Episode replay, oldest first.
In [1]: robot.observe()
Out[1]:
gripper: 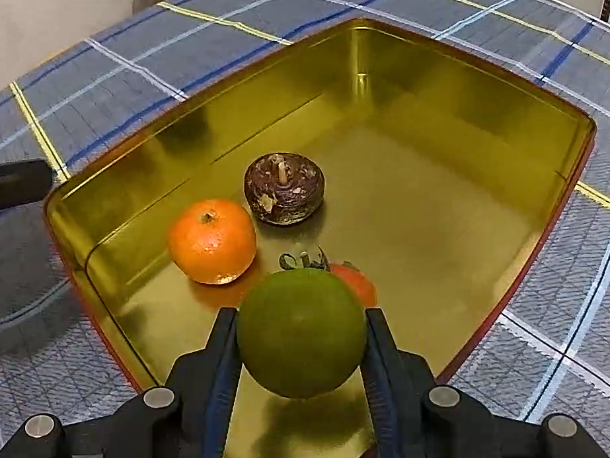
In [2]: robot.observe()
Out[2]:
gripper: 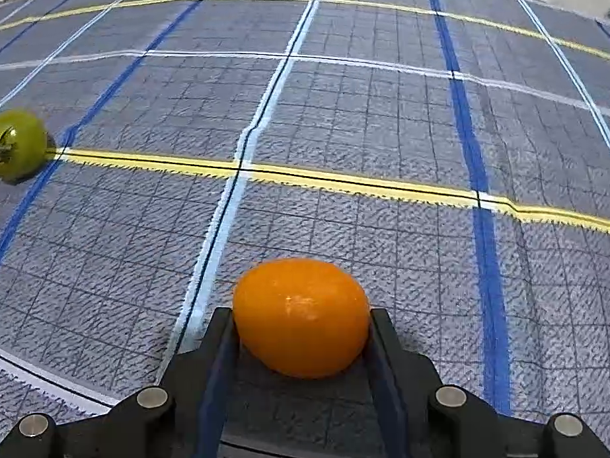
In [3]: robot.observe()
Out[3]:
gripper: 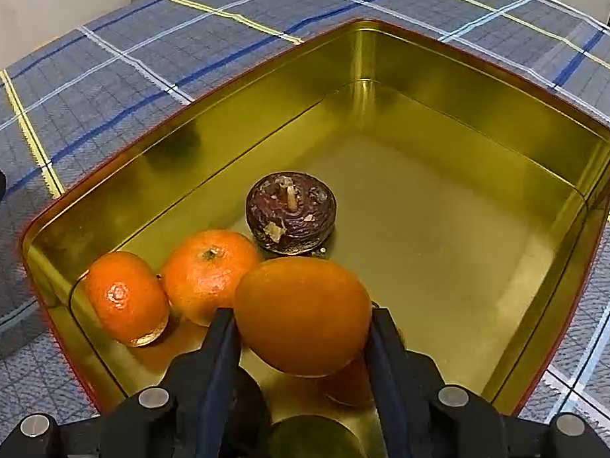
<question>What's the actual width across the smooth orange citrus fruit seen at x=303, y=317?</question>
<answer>That'd be about 36 millimetres.</answer>
